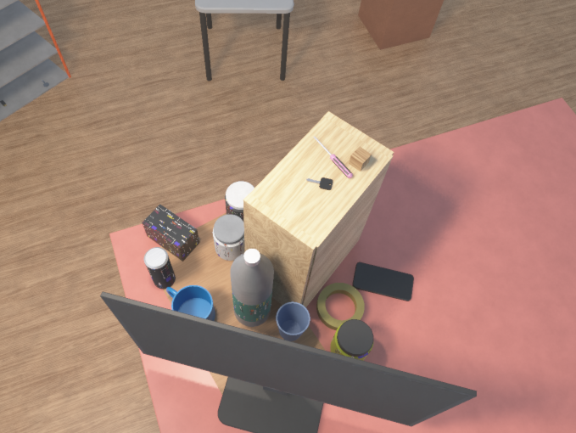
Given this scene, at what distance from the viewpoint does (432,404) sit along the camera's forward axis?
85.1cm

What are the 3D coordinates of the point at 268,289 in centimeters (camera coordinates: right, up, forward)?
(-4.0, -14.9, 106.0)

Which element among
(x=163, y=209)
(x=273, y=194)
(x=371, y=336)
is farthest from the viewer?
(x=163, y=209)

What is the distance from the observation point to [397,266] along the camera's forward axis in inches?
52.35

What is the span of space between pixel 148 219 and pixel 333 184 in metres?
0.515

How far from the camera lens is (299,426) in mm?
1124

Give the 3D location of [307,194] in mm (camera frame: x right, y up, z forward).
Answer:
(36, 40, 969)

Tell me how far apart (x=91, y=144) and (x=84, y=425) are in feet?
4.072

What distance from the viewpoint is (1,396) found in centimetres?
190.2

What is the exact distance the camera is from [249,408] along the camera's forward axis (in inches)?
44.69

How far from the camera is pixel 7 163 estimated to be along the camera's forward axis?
7.774ft

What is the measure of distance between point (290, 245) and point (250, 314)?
25.8 cm

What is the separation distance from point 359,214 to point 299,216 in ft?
0.666

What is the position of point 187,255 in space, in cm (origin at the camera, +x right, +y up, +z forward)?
(-25.1, -9.9, 130.6)

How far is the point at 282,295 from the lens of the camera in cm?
120.8

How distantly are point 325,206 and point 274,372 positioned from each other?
0.312m

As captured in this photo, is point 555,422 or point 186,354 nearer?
point 186,354

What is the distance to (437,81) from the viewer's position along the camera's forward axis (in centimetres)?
277.0

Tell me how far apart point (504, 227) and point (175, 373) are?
928mm

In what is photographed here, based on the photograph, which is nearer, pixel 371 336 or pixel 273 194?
pixel 273 194

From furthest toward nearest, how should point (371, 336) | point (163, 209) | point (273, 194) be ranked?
point (163, 209)
point (371, 336)
point (273, 194)

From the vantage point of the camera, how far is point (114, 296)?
0.785 m
